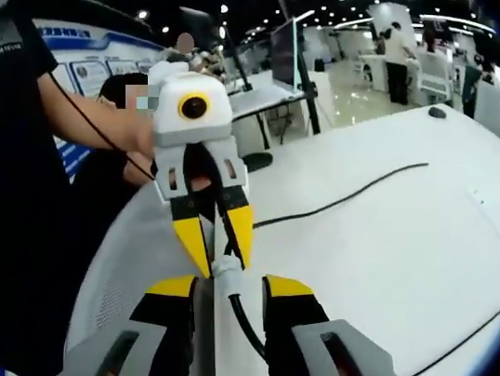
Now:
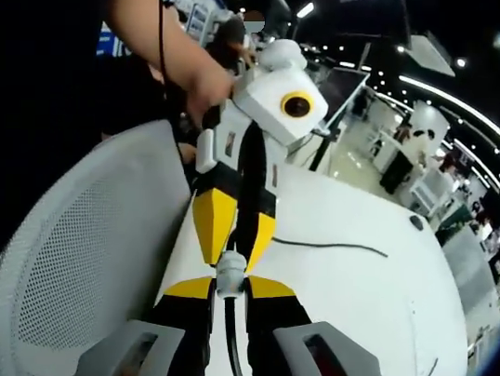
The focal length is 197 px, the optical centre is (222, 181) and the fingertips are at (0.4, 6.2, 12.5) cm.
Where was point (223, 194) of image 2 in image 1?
[184, 220]
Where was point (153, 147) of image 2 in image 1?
[153, 205]
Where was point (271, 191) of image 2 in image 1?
[232, 184]
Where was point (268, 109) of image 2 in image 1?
[179, 128]
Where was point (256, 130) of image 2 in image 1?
[196, 146]
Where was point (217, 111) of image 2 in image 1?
[154, 161]
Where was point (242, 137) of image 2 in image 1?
[182, 164]
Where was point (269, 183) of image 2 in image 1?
[226, 180]
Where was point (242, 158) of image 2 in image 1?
[189, 181]
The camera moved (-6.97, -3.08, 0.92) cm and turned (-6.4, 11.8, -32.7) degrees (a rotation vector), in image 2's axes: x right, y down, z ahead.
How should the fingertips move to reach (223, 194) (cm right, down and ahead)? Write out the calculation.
Same point in image 1: (184, 220)
Lens distortion: small
With the camera's turn undone = (184, 220) rotated by (6.4, -11.8, 32.7) degrees = (132, 161)
Parallax in x = 132 - 223 = -91 px
Pixels from centre = 132 - 222 = -90 px
Depth = (focal length * move right - pixels from centre * move ahead) / parallax = (197 * (-6.97) - (-90) * 0.92) / (-91) = (-1373.09 - (-82.8)) / (-91) = -1290.29 / (-91) = 14.2 cm
Right of the camera = (x - centre x) * depth / focal length = (223 - 222) * 14.2 / 197 = 0.1 cm
Down from the camera = (y - centre y) * depth / focal length = (194 - 181) * 14.2 / 197 = 0.9 cm
Offset = (right, down, depth) - fingertips = (0.1, 0.9, 14.2) - (0.4, 6.2, 12.5) = (-0.3, -5.3, 1.7) cm
Between the fingers? no
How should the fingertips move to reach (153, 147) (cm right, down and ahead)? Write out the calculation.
Same point in image 1: (153, 205)
Lens distortion: small
With the camera's turn undone = (153, 205) rotated by (6.4, -11.8, 32.7) degrees = (109, 128)
Parallax in x = 109 - 153 = -44 px
Pixels from centre = 109 - 222 = -113 px
Depth = (focal length * move right - pixels from centre * move ahead) / parallax = (197 * (-6.97) - (-113) * 0.92) / (-44) = (-1373.09 - (-103.96)) / (-44) = -1269.13 / (-44) = 28.8 cm
Right of the camera ~ -10.6 cm
Down from the camera ~ -5.3 cm
Offset = (right, down, depth) - fingertips = (-10.6, -5.3, 28.8) - (0.4, 6.2, 12.5) = (-11.0, -11.5, 16.3) cm
Between the fingers? no
